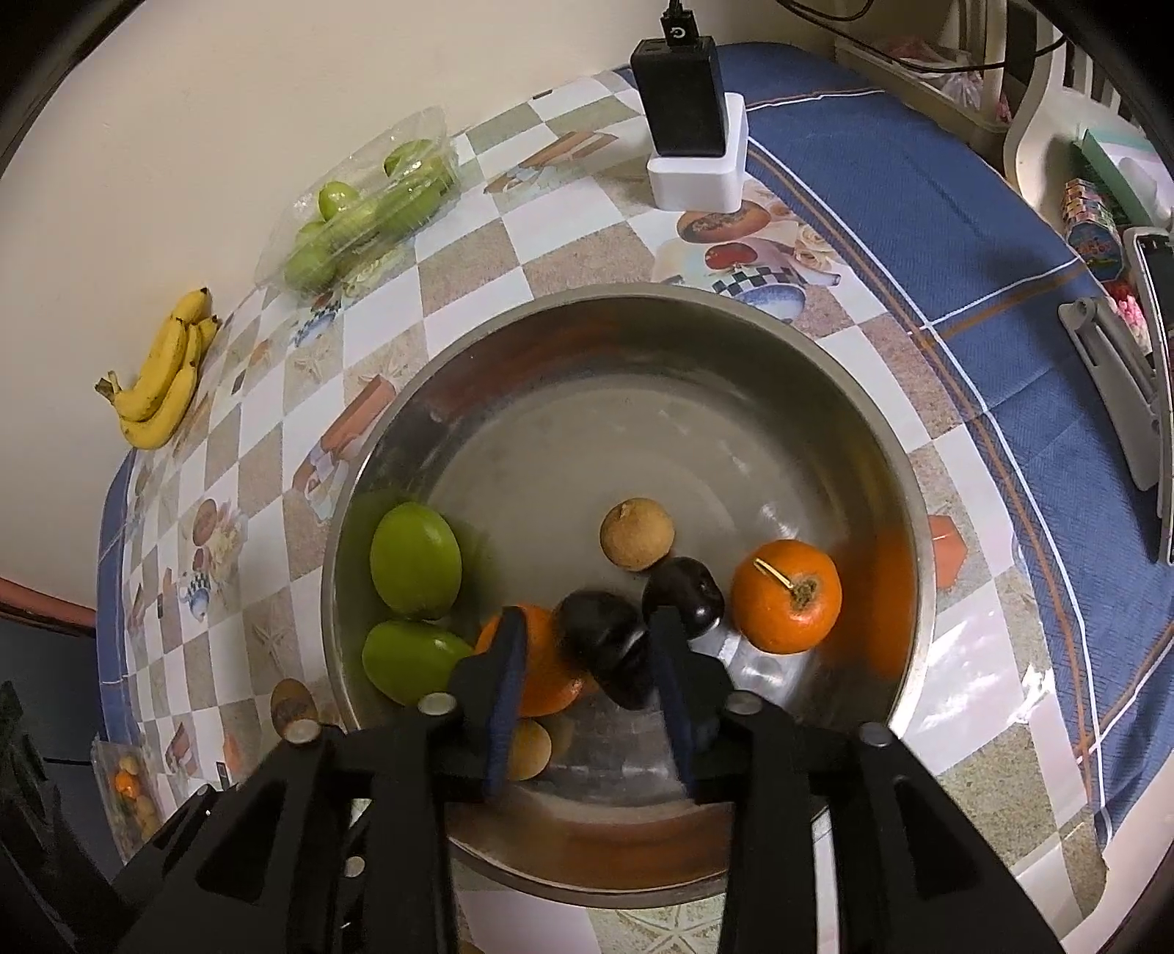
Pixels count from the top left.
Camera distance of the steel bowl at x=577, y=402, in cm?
19.4 centimeters or so.
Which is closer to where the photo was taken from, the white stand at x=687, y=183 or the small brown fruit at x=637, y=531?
The small brown fruit is nearer.
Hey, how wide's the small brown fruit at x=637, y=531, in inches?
I'd estimate 1.0 inches.
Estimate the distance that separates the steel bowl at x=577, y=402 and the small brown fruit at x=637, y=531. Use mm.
Approximately 72 millimeters.
